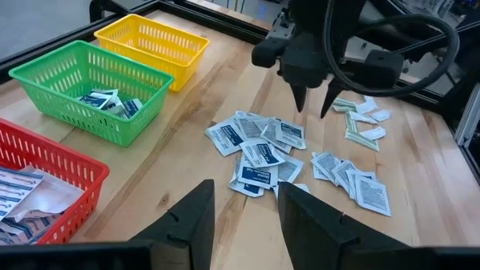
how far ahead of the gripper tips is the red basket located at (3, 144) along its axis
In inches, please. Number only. 5.4
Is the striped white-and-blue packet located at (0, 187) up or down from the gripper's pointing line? down
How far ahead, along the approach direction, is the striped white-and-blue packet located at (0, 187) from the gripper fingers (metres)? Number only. 0.098
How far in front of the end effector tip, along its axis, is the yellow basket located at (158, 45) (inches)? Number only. 16.3
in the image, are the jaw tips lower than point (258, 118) yes
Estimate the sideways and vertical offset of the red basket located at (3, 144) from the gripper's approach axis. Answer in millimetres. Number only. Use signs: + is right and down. (-227, 28)
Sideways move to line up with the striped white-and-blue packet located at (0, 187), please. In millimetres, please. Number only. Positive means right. -204
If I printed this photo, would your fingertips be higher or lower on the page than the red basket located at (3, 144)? lower
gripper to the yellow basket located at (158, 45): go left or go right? left
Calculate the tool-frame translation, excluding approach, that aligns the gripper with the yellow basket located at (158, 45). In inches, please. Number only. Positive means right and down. (-5.4, -2.7)
